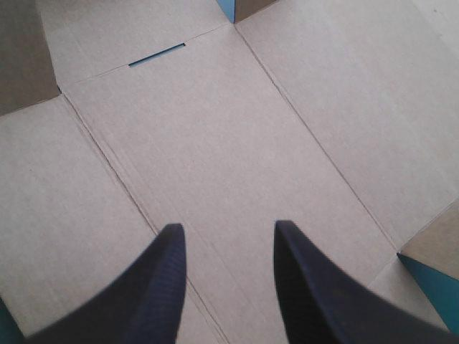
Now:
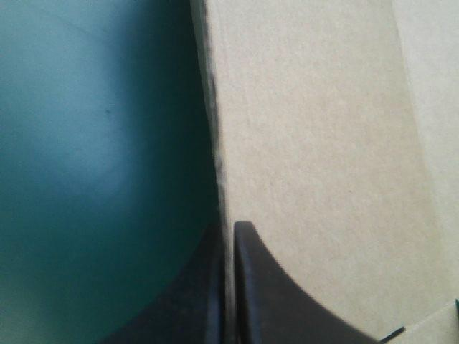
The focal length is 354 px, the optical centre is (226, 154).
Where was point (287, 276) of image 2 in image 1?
on the gripper
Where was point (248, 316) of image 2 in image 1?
on the gripper
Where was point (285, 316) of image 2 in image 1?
on the gripper
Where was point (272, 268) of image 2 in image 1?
on the gripper
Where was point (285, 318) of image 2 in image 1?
on the gripper
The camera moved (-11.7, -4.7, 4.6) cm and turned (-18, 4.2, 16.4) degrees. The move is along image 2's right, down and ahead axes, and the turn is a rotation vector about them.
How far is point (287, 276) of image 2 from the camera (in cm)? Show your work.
In image 1: it moves with the camera, so can't triangulate
Depth by eye ≈ 8.3 cm
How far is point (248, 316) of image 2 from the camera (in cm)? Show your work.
In image 1: it moves with the camera, so can't triangulate
Depth by eye ≈ 6.8 cm
